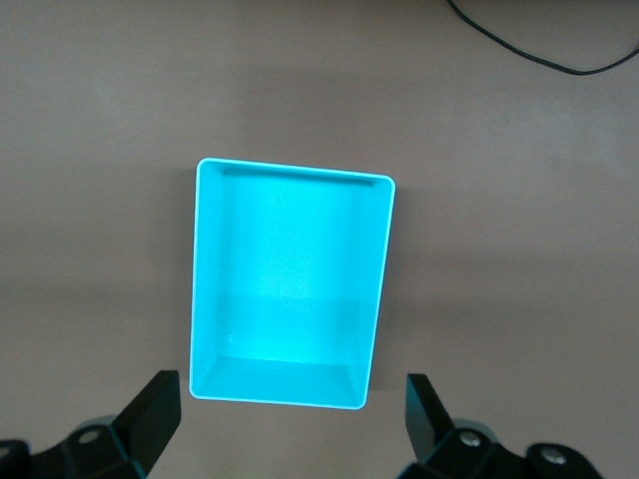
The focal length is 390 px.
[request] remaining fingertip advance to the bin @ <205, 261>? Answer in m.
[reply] 0.344 metres
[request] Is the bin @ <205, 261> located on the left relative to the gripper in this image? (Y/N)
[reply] Y
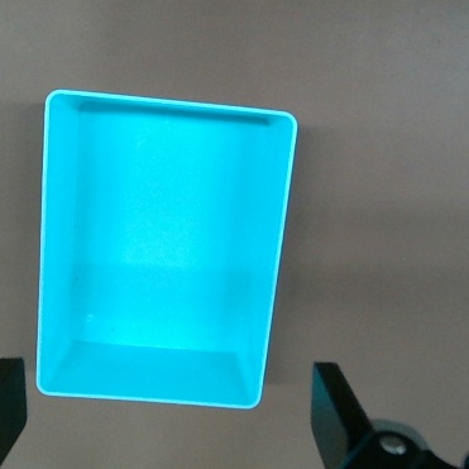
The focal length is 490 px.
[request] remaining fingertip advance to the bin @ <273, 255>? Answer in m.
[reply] 0.323 metres
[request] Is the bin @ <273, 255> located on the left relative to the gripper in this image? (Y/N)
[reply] N
